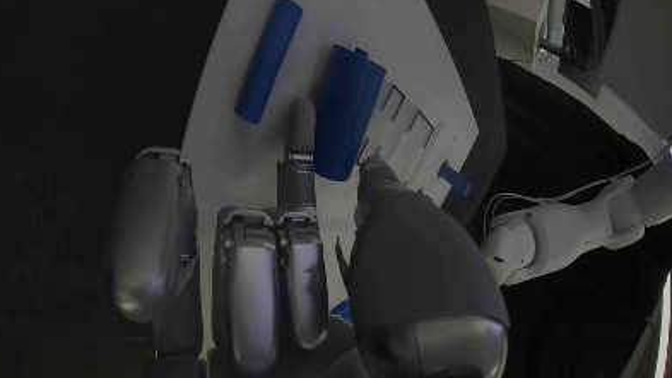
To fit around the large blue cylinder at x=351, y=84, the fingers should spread 0.029 m.
